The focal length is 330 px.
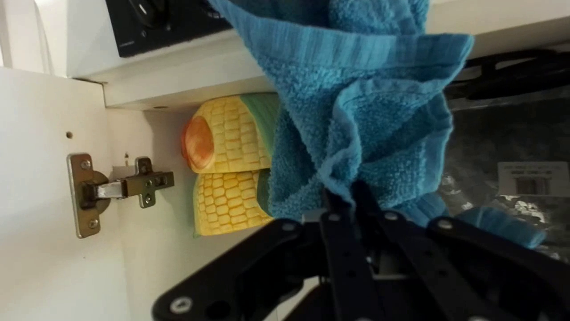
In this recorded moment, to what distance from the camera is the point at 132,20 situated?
0.719 ft

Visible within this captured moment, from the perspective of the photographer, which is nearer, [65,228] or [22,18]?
[65,228]

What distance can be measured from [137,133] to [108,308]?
0.519 ft

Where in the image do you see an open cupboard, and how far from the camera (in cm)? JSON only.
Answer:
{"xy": [151, 263], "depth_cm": 32.7}

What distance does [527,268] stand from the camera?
96mm

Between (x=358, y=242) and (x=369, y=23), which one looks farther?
(x=369, y=23)

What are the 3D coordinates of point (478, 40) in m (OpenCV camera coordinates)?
(0.105, -0.067, 0.180)

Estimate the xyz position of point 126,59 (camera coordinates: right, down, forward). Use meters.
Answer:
(-0.116, -0.075, 0.235)

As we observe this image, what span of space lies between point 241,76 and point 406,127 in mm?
120

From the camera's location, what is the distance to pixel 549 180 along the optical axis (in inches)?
10.96

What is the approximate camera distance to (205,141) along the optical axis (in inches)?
11.10

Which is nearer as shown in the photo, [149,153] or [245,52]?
[245,52]

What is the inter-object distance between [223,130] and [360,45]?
162 millimetres

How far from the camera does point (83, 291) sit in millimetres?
256

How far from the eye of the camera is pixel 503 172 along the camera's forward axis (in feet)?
0.973

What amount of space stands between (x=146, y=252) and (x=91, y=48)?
0.627 ft

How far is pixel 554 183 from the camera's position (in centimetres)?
27.6

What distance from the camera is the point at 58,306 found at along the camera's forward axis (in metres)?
0.236
